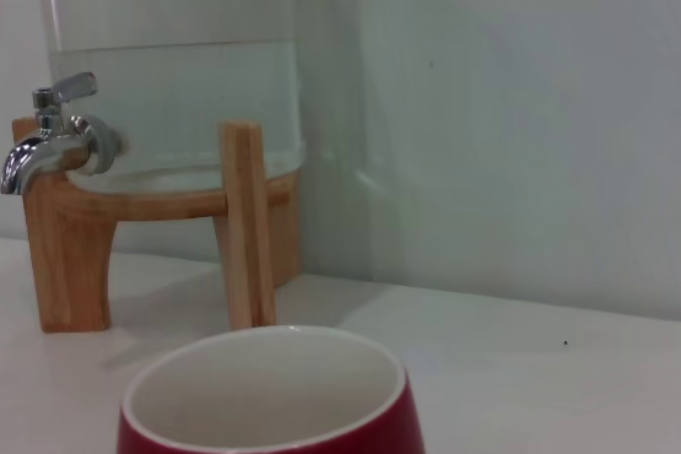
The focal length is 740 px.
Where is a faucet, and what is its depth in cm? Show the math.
Pixel: (52, 139)
Endpoints: (40, 90), (62, 169)
Size in pixels = √((62 − 40)² + (169 − 90)²) = 82 px
True size ≈ 4.3 cm
Distance = focal length × true size ÷ size in pixels = 740 × 4.3 ÷ 82 = 38.8 cm
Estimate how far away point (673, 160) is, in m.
0.461
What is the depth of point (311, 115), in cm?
57.4
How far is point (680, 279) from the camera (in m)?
0.476
